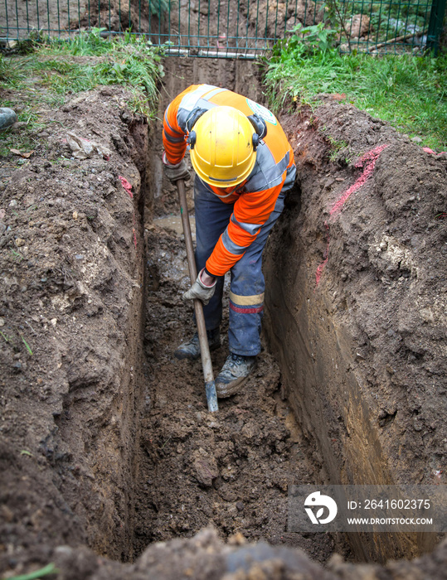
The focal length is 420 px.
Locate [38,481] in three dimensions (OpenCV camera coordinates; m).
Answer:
(-0.60, 0.62, 1.37)

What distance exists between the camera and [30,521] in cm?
118

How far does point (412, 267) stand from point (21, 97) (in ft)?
10.6

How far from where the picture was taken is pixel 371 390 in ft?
7.19

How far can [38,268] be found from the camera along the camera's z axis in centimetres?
207

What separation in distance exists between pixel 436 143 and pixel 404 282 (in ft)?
4.87

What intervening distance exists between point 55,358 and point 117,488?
71 centimetres

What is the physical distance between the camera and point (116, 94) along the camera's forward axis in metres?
3.58

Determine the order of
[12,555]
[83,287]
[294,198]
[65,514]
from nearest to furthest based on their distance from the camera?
[12,555] → [65,514] → [83,287] → [294,198]

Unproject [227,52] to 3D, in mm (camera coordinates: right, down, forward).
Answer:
(48, -2778, 4922)

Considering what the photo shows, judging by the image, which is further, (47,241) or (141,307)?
(141,307)

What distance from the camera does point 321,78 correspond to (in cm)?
399

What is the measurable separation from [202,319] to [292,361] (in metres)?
0.78

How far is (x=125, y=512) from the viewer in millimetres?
2146

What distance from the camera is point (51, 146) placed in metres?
2.83

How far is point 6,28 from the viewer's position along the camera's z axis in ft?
15.2

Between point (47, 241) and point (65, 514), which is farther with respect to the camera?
point (47, 241)

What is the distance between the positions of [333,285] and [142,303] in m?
1.63

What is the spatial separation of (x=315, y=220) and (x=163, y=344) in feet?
5.60

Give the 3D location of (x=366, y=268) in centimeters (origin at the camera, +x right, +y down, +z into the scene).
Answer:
(84, -13, 247)

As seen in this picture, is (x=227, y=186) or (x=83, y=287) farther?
(x=227, y=186)

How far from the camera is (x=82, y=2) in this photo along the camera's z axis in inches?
196

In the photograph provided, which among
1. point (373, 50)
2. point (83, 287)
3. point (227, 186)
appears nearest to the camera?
point (83, 287)
